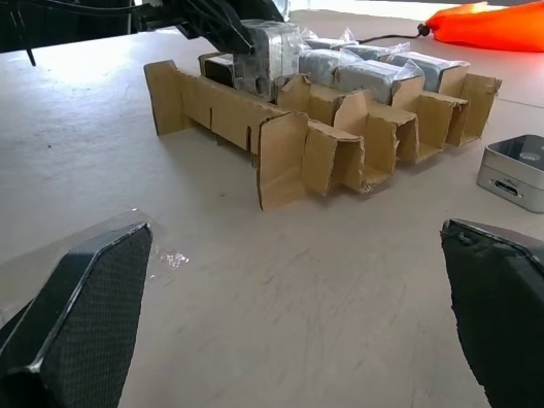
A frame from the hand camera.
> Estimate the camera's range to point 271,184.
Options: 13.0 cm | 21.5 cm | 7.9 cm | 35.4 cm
21.5 cm
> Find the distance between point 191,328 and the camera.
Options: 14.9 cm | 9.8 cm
14.9 cm
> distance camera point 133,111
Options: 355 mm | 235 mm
355 mm
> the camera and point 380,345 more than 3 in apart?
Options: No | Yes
Yes
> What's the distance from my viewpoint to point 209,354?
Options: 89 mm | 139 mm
139 mm
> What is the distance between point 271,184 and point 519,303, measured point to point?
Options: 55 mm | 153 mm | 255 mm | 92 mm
153 mm
